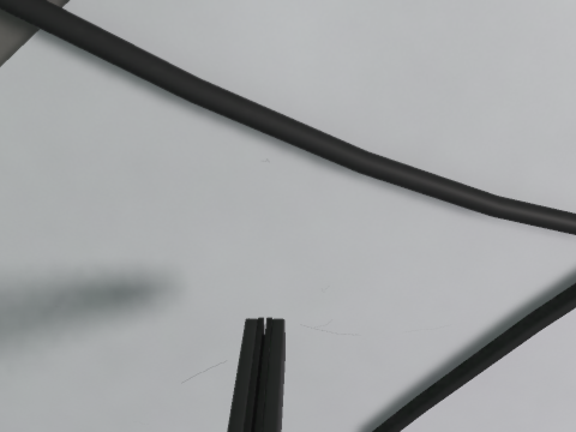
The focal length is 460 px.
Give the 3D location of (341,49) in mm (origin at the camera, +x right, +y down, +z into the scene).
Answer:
(13, -39, 107)

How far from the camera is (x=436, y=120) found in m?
0.116

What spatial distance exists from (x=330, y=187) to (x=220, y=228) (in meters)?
0.034

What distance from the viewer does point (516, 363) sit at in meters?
0.163

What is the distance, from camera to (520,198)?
12.8cm

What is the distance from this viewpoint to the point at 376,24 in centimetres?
10.4

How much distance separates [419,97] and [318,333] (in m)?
0.084

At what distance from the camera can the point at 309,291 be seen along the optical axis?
0.145m

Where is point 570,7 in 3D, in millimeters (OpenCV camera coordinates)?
(64, -47, 102)

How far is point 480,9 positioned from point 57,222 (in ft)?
0.403

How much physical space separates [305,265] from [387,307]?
1.27 inches

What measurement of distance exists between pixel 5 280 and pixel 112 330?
0.116 ft

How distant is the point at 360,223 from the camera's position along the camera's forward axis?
132mm

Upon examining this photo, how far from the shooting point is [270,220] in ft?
0.430

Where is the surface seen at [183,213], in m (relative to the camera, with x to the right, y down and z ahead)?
(-0.030, -0.001, 0.130)

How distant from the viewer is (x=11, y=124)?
11.6 centimetres

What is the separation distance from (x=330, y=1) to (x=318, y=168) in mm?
41

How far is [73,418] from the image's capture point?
0.577ft
